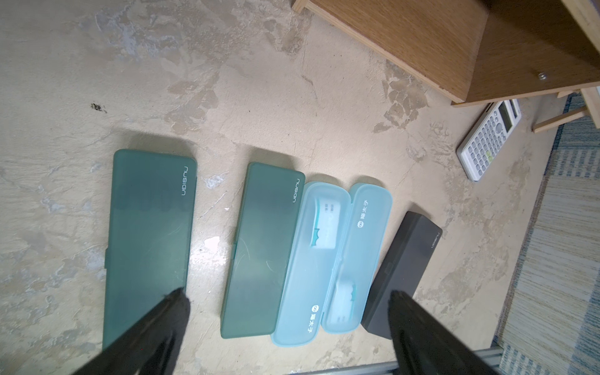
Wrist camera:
gap fingertips the blue lid at pixel (x=372, y=198): 24.1 cm.
